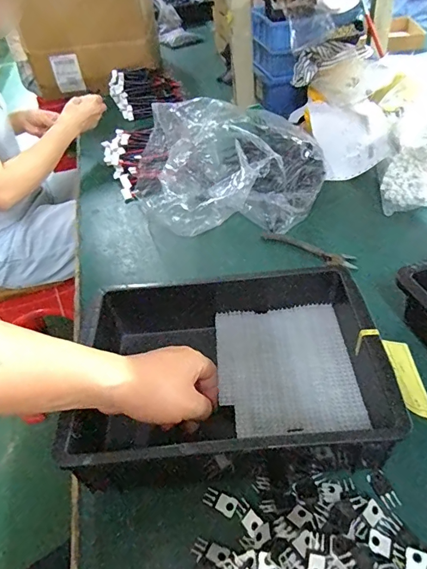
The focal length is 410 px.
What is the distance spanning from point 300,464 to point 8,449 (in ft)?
3.68

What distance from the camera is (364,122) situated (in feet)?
2.57

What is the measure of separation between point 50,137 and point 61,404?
625 millimetres

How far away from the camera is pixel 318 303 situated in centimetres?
48.6

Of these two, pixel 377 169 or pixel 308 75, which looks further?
pixel 308 75

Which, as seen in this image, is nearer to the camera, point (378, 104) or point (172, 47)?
point (378, 104)

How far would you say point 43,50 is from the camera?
112.6cm

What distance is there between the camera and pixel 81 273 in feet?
2.03

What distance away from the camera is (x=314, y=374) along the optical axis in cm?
42.6

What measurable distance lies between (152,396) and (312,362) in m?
0.18

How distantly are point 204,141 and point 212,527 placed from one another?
0.49 meters

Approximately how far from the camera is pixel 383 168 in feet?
2.26

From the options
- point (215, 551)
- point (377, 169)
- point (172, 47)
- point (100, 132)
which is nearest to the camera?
point (215, 551)

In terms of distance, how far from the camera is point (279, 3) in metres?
0.88

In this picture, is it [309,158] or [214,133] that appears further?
[309,158]

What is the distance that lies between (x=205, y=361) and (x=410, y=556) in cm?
22.7

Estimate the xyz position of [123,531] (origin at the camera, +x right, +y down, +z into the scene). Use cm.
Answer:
(-8.0, 22.0, 37.5)

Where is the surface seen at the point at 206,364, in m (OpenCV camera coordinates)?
(-0.007, 0.080, 0.408)

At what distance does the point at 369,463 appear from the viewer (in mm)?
386

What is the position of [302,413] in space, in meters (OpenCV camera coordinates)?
(0.087, 0.126, 0.400)

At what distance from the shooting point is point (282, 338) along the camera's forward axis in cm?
46.1

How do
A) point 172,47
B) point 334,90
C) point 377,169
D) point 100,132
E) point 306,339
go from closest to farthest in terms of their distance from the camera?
point 306,339, point 377,169, point 334,90, point 100,132, point 172,47

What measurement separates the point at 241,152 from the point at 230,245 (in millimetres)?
145
